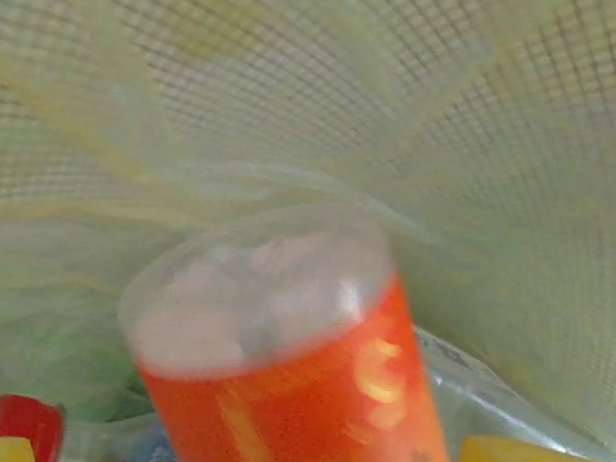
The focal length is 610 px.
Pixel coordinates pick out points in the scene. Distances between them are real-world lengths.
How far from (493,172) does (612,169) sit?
28 millimetres

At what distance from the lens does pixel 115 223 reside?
160 millimetres

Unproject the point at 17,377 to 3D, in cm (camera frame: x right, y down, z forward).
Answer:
(-9.0, 4.6, 17.8)

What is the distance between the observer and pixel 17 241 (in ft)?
0.451

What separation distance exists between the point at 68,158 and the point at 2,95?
0.089 feet

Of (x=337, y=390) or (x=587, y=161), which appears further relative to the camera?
(x=587, y=161)

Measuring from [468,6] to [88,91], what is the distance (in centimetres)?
7.4

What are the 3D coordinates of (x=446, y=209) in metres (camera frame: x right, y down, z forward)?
(0.041, -0.006, 0.187)

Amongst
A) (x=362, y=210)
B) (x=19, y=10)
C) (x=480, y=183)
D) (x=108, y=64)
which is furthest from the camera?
(x=362, y=210)

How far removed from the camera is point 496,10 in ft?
0.383

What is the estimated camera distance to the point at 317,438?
10.9cm

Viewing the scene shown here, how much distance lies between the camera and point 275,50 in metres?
0.126

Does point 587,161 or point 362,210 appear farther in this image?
point 362,210

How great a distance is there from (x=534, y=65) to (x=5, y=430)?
0.523ft

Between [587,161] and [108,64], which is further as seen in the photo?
[587,161]

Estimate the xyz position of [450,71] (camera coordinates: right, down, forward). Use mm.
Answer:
(30, -34, 135)

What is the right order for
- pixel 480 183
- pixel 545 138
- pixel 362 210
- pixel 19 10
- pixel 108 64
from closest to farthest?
pixel 19 10 → pixel 108 64 → pixel 545 138 → pixel 480 183 → pixel 362 210

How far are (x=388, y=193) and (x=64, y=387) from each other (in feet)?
0.434

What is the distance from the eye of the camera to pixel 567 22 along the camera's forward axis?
0.377 ft

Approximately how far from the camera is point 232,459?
0.112 metres

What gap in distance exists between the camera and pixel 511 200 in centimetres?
17.0

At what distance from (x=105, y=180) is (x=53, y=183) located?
1.4 cm

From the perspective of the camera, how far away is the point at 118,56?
4.39 inches
